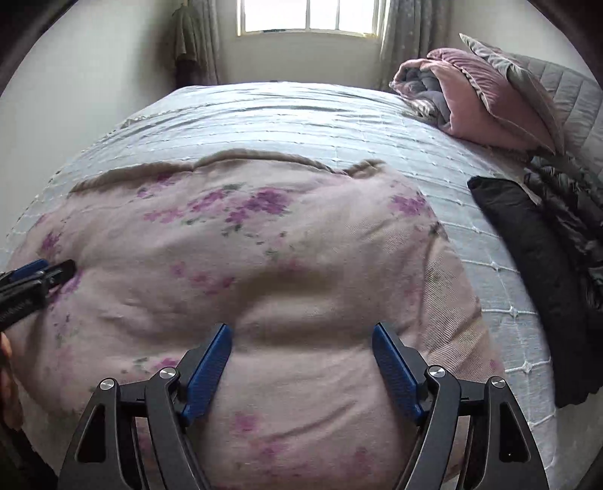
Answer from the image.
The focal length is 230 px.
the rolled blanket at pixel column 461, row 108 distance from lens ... 0.559 meters
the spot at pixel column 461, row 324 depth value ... 0.109 meters
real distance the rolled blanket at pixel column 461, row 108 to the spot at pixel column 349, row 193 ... 0.834 meters
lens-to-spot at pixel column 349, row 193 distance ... 0.177 meters
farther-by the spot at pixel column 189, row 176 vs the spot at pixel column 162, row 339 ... 0.085 meters
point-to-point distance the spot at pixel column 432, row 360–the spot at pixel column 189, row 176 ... 0.233 meters
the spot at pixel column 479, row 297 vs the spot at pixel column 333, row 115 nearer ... the spot at pixel column 479, row 297
